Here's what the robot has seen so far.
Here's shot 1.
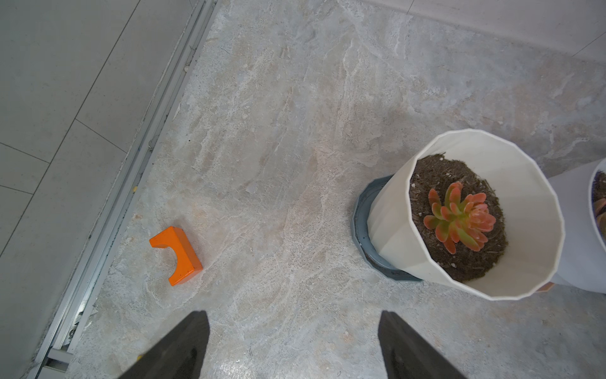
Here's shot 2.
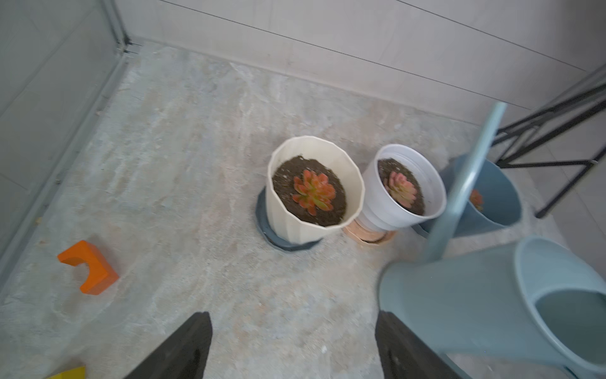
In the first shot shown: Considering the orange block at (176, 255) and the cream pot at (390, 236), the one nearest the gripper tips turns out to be the cream pot.
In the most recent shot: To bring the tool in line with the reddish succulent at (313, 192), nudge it right.
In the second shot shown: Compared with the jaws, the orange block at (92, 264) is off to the left.
